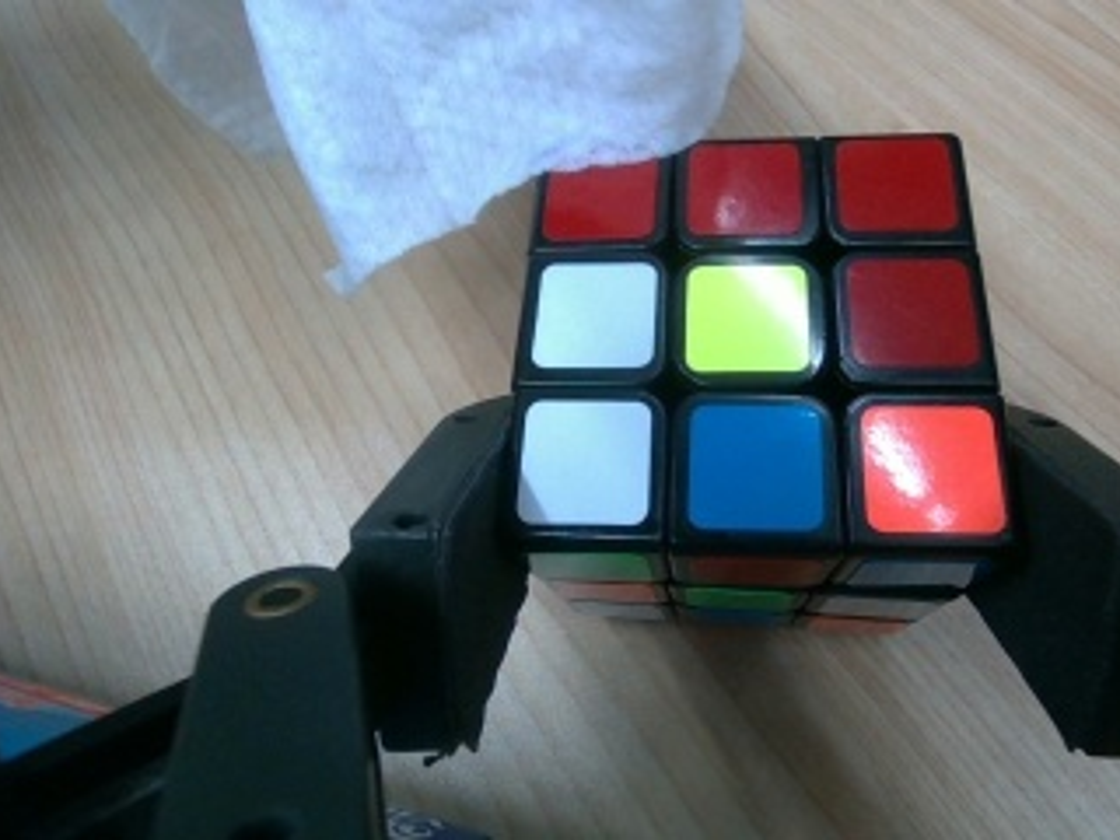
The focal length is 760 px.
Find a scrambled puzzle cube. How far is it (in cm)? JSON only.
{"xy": [750, 372], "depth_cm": 7.7}
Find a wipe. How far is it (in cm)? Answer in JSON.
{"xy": [470, 85], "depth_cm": 10.2}
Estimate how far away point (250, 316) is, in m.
0.174
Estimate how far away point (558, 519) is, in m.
0.072
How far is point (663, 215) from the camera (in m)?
0.084
